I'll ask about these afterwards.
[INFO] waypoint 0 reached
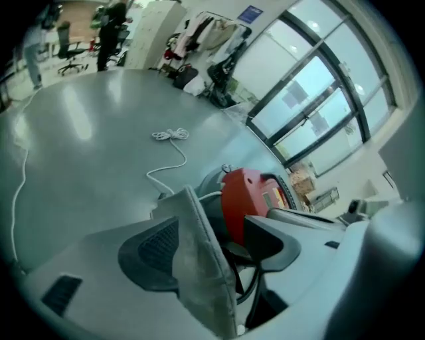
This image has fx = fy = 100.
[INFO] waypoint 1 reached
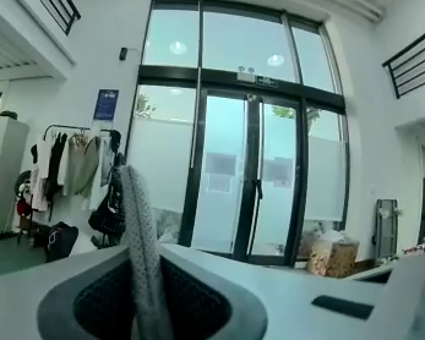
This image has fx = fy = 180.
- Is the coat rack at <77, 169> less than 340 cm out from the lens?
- Yep.
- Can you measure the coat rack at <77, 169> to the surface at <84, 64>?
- Roughly 168 cm.
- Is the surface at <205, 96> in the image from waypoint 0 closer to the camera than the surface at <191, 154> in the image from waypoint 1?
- Yep.
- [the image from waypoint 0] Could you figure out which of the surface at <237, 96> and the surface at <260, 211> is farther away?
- The surface at <237, 96>.
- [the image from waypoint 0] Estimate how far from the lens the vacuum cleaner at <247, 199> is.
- Roughly 15 cm.
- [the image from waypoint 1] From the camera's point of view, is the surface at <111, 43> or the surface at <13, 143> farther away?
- The surface at <111, 43>.
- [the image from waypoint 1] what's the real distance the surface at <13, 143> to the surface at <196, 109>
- Roughly 266 cm.
